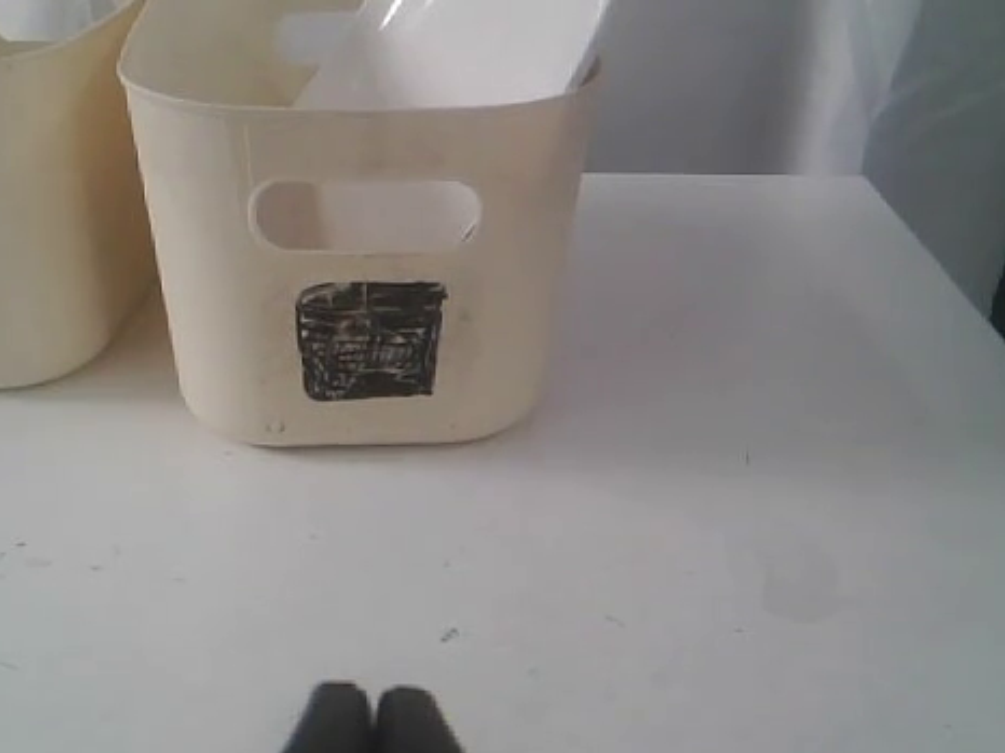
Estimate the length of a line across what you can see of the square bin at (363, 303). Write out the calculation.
True span ~ 15.3 cm
Edges: (152, 222), (570, 222)
Span in pixels = 570 - 152 = 418 px
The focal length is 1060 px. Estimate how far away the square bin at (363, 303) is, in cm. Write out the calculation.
Depth = focal length * true span / span in pixels = 1060 * 15.3 / 418 = 38.8 cm
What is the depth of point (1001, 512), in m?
0.390
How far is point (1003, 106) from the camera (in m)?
0.702
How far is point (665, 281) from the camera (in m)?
0.550
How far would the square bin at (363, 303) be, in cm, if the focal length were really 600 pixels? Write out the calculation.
Depth = focal length * true span / span in pixels = 600 * 15.3 / 418 = 22.0 cm
